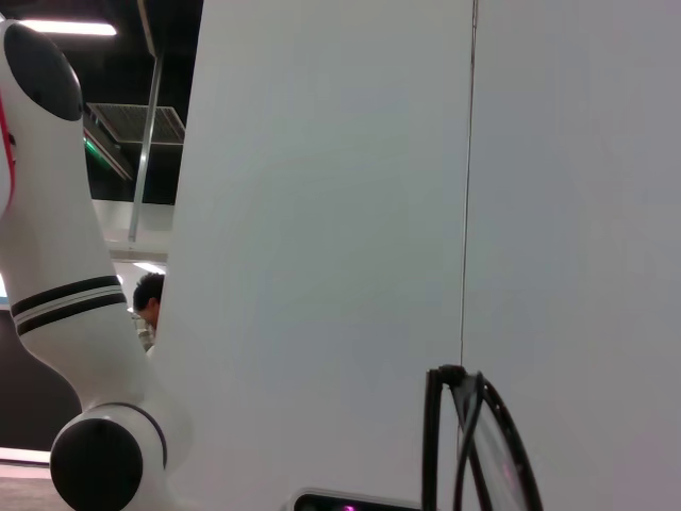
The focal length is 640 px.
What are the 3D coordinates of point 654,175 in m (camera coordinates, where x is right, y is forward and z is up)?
(0.346, 0.733, 0.093)

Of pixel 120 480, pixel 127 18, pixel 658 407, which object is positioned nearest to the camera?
pixel 120 480

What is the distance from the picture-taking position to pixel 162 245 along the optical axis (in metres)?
3.913

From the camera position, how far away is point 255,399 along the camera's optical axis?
756mm

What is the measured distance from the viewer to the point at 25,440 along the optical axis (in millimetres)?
4241

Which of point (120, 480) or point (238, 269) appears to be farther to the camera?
point (238, 269)

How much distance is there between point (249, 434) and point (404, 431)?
0.179 metres

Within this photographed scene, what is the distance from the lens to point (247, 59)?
0.881 metres

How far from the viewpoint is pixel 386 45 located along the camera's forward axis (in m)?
0.841

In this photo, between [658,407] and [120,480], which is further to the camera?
[658,407]

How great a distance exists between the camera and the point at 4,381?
4379mm

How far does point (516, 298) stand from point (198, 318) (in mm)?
383

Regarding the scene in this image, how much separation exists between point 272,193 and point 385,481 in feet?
1.225

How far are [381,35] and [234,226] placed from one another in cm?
31.4

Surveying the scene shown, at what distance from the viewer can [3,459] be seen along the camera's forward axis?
421.1 centimetres

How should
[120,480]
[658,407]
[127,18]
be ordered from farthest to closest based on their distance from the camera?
[127,18] > [658,407] > [120,480]

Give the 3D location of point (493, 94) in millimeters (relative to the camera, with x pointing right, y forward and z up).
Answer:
(178, 792, 200)

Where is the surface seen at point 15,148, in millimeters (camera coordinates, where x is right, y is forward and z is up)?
(-213, 418, 70)

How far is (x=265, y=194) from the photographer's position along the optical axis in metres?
0.826

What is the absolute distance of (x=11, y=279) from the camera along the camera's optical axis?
16.95 inches

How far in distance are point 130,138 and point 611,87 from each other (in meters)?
4.063

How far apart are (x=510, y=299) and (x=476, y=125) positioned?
0.219 m

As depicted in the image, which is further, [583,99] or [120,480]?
[583,99]
